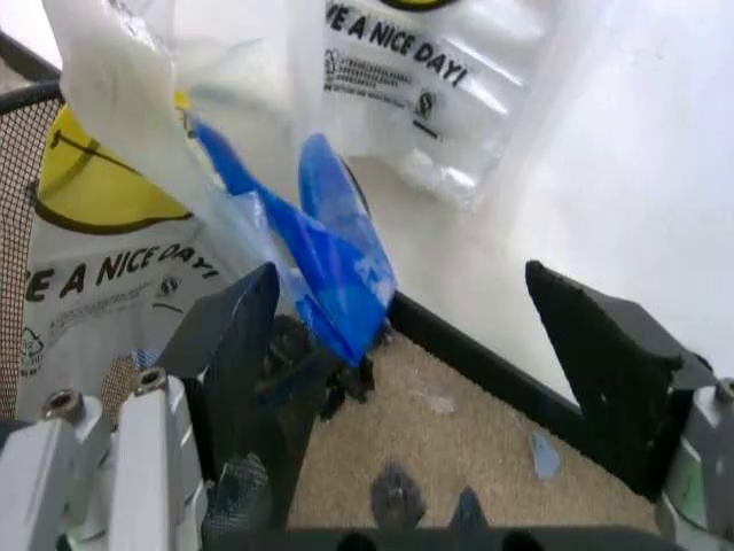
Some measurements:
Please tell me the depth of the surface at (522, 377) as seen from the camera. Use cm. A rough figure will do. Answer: 50cm
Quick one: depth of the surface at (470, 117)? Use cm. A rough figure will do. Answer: 39cm
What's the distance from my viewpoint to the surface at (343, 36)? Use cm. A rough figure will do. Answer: 33cm
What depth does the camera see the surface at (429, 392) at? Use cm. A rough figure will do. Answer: 50cm
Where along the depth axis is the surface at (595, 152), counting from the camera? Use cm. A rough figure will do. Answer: 37cm
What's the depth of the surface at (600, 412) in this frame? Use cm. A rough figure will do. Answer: 10cm
